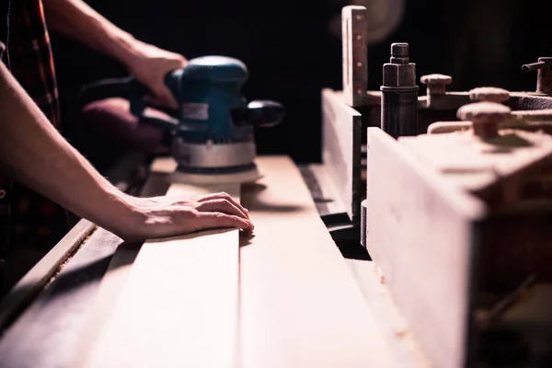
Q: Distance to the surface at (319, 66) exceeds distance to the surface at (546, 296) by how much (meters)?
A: 0.82 m.
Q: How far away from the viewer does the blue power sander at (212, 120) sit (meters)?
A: 1.60 m.
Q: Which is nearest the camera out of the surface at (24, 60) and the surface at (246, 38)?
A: The surface at (24, 60).
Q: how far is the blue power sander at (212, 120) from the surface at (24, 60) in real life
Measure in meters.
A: 0.28 m.
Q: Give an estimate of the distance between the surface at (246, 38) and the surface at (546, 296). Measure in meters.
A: 0.95 m.
